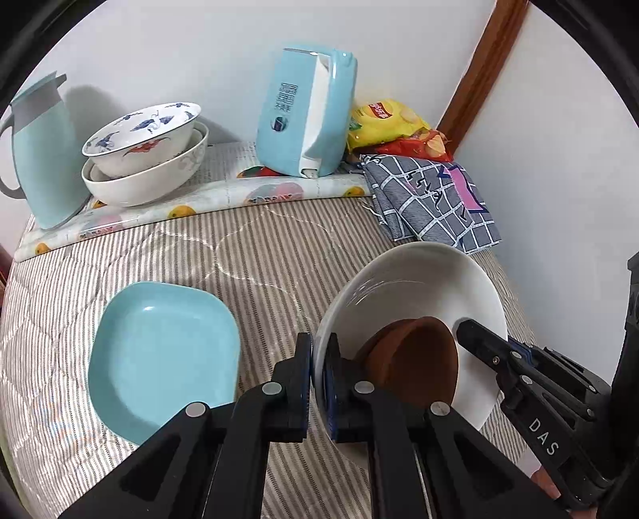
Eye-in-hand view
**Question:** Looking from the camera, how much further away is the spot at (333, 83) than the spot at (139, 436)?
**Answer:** 2.9 inches.

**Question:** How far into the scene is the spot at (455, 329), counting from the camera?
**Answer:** 5.5 inches.

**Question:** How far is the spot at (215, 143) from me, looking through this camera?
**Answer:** 15.1 inches.

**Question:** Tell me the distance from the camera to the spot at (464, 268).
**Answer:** 4.8 inches.

